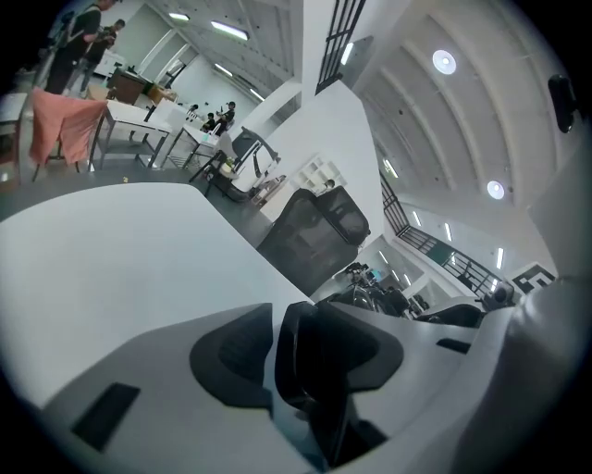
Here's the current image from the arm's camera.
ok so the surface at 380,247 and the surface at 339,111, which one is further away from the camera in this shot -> surface at 380,247
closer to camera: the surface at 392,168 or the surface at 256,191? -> surface at 256,191
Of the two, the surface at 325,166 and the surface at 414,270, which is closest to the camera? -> surface at 325,166
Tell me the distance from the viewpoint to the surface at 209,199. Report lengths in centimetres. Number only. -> 176
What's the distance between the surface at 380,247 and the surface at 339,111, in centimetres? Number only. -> 593
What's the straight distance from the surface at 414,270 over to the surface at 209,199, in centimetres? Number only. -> 629
